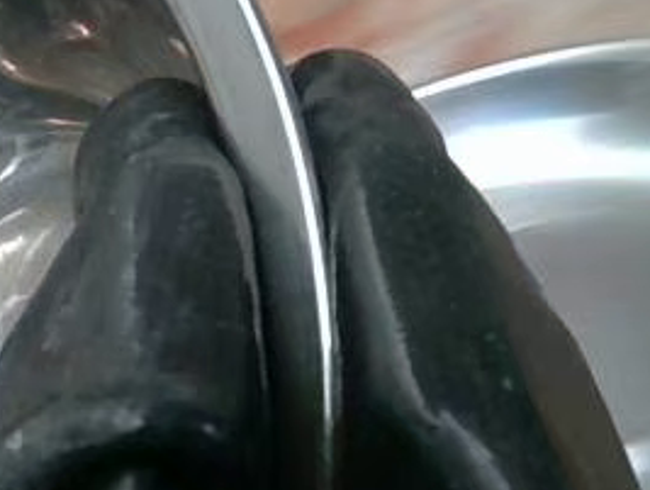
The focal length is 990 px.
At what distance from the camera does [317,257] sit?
2.63 inches

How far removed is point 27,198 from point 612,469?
10.0 cm

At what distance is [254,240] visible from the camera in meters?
0.070

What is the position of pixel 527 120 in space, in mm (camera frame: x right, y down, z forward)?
(56, -35, 283)

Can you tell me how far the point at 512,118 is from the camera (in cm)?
28.4

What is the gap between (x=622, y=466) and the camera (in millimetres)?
69

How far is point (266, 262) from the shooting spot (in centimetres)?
6.9

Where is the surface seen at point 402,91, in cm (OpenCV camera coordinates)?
(0.6, -1.3, 8.2)

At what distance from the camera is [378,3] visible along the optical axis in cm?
49.5

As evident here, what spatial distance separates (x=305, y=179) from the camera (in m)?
0.069

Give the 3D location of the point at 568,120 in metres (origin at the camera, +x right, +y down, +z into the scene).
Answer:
(0.067, -0.035, 0.278)

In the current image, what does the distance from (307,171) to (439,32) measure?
0.379 meters

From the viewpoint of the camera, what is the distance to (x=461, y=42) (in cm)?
41.9

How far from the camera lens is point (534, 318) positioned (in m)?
0.064
